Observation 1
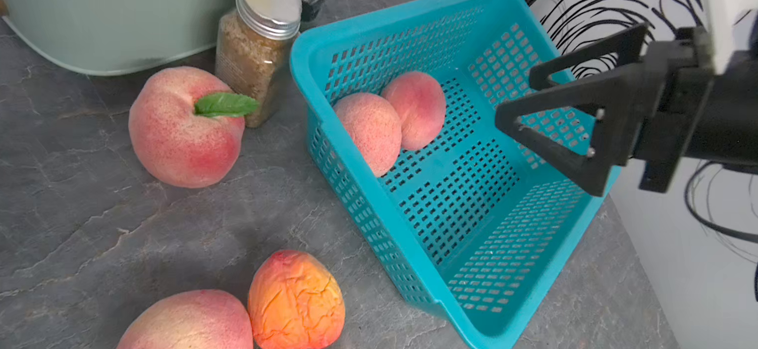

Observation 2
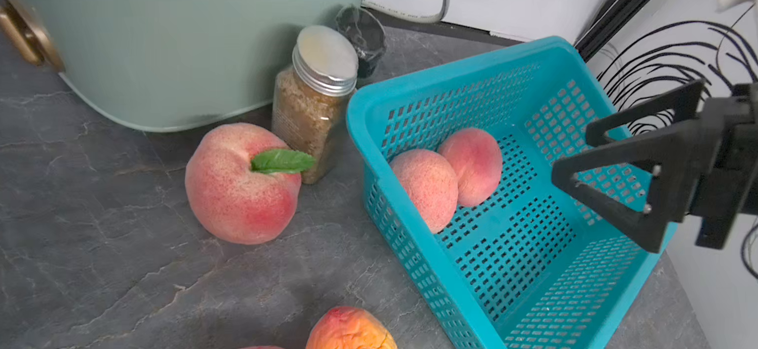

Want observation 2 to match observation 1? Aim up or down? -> Down.
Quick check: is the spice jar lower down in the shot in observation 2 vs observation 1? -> Yes.
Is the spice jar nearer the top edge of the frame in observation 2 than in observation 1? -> No.
